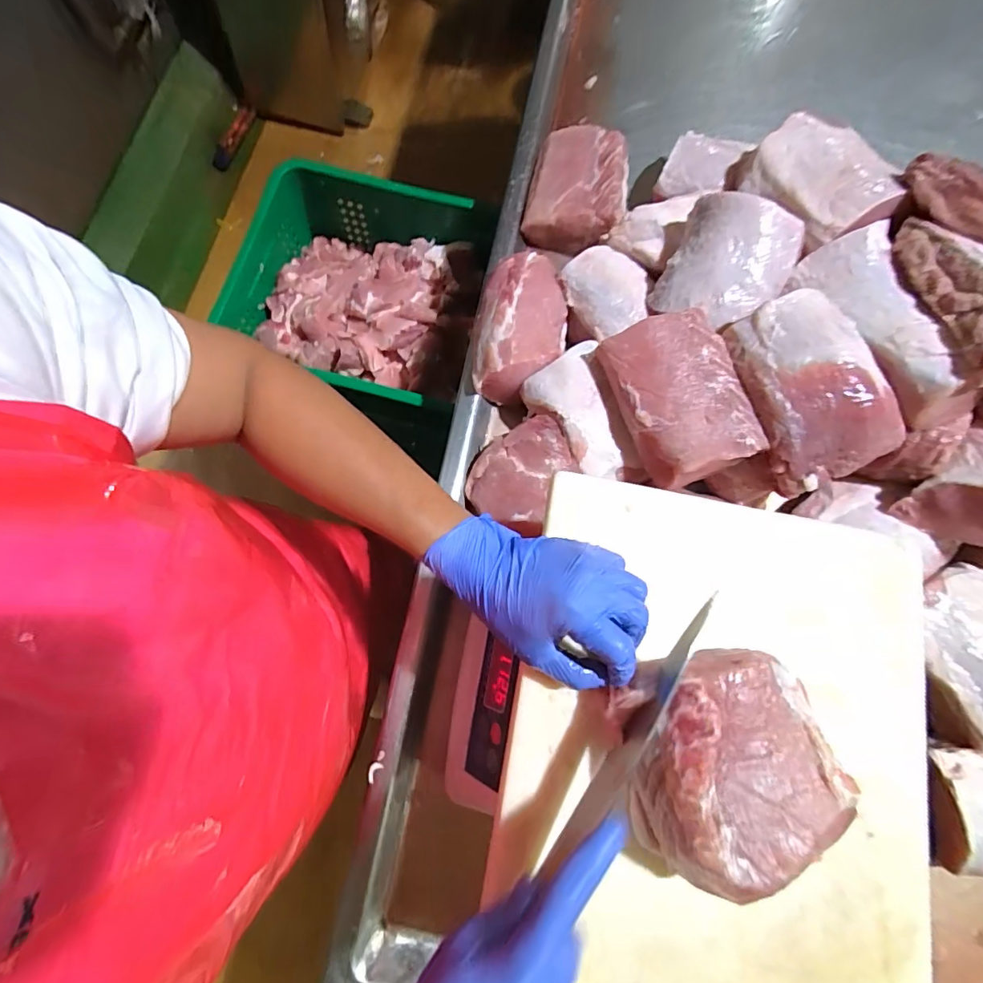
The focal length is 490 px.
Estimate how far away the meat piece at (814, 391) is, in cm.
49.1
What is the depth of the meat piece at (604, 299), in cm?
59.4
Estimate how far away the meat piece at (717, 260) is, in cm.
55.2
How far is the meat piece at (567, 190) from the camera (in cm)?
64.3
